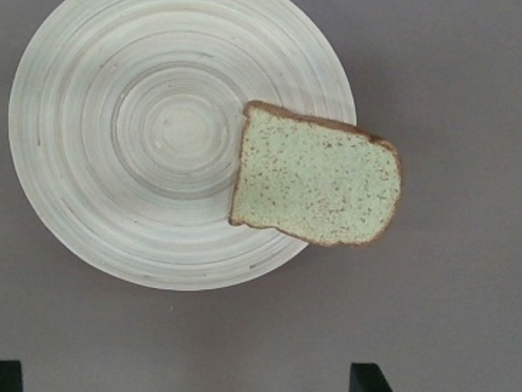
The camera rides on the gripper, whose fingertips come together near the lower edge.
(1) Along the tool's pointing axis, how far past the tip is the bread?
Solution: around 318 mm
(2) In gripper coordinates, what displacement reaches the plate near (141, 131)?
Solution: left: 65 mm, up: 62 mm, forward: 347 mm
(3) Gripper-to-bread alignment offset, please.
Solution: right: 93 mm, up: 21 mm
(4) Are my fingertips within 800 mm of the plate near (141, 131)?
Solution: yes
